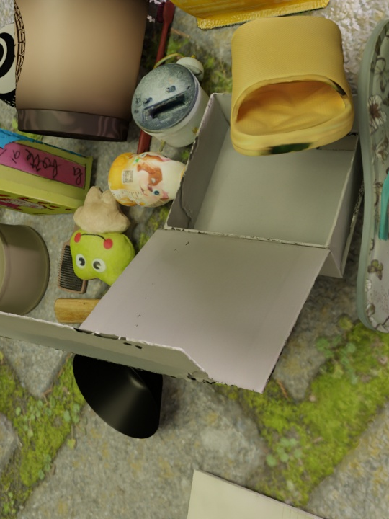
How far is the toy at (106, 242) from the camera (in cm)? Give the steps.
Edge pixels: (107, 190), (107, 285)
True size ≈ 11.4 cm
Size in pixels = 285 - 190 = 95 px
Focal length ≈ 660 px
Distance from the camera = focal length · true size / size in pixels = 660 · 11.4 / 95 = 79.2 cm
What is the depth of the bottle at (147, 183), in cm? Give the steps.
Edge pixels: (108, 179), (181, 179)
True size ≈ 8.3 cm
Size in pixels = 181 - 108 = 73 px
Distance from the camera = focal length · true size / size in pixels = 660 · 8.3 / 73 = 75.0 cm
